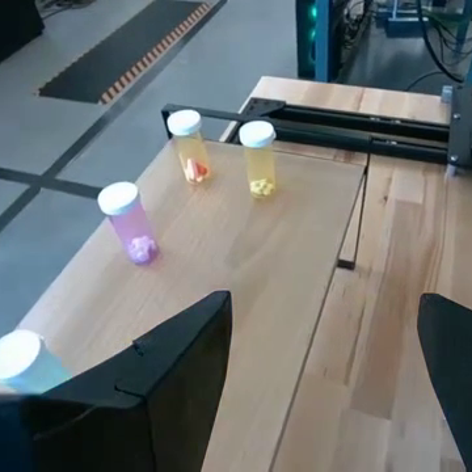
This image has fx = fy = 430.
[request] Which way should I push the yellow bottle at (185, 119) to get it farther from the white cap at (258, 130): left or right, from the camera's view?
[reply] left
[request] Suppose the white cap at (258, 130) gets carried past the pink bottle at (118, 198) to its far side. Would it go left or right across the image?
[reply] left
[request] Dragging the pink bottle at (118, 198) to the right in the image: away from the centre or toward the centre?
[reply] toward the centre
